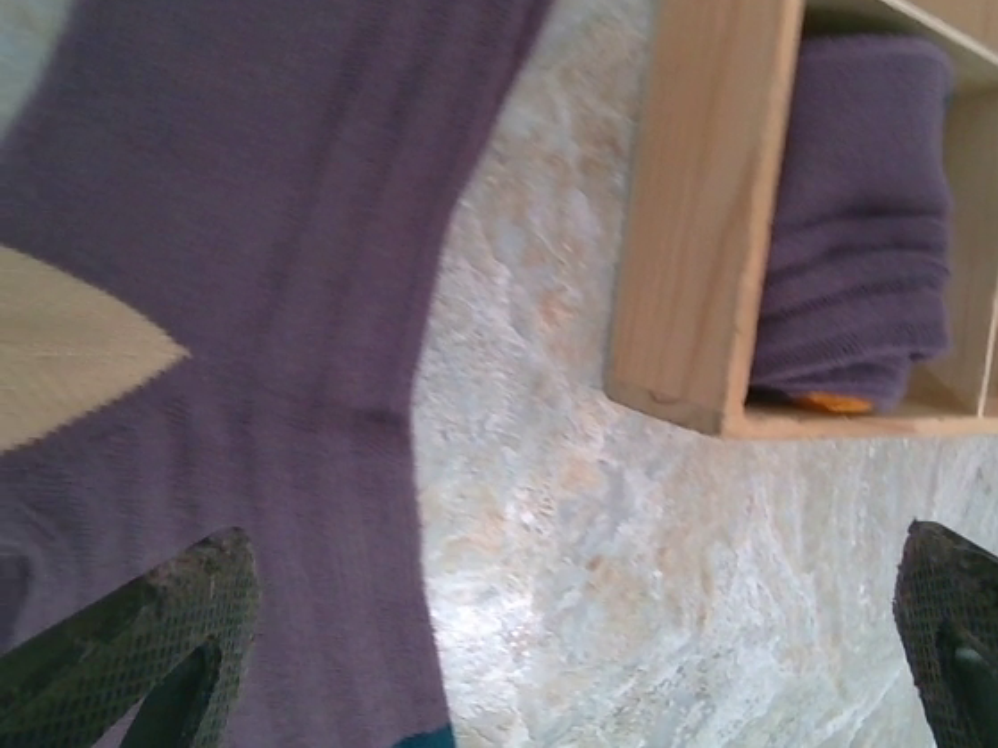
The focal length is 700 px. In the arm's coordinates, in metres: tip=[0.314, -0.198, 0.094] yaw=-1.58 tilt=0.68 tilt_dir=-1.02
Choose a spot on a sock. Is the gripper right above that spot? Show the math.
Sock: at (243, 149)
Where the gripper would land: (405, 445)
Gap right in the picture: about -0.026 m
Gap up in the picture: about 0.061 m
Picture right, in the arm's axes = (cos(yaw), sin(yaw)) = (cos(-1.58), sin(-1.58)) = (-0.009, -1.000)
Picture up, in the arm's axes = (-sin(yaw), cos(yaw)) = (1.000, -0.009)
Move = gap right * picture right + gap up * picture up = -0.026 * (-0.009, -1.000) + 0.061 * (1.000, -0.009) = (0.061, 0.025) m
New position = tip + move = (0.314, -0.198) + (0.061, 0.025) = (0.375, -0.173) m
Distance to move = sqrt(0.061^2 + 0.025^2) = 0.066 m
Lined up (within 0.02 m)? 0.066 >= 0.02, so no
